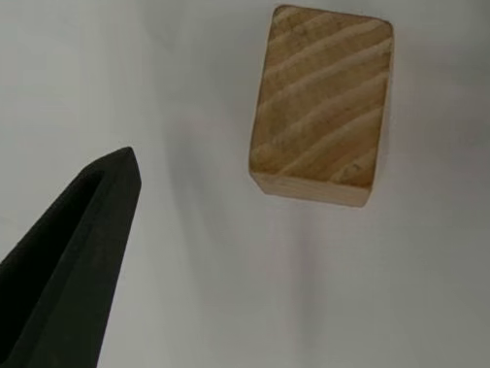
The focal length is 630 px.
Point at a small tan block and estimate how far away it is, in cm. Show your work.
Pixel: (330, 49)
Opposite edges: (259, 96), (382, 115)
Size in pixels = sqrt((382 - 259)**2 + (115 - 96)**2) = 124 px
Physical size ~ 2.5 cm
Distance = focal length * physical size / size in pixels = 630 * 2.5 / 124 = 12.7 cm
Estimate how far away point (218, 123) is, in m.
0.147
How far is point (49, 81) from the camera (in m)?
0.145
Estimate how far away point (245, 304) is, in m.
0.183
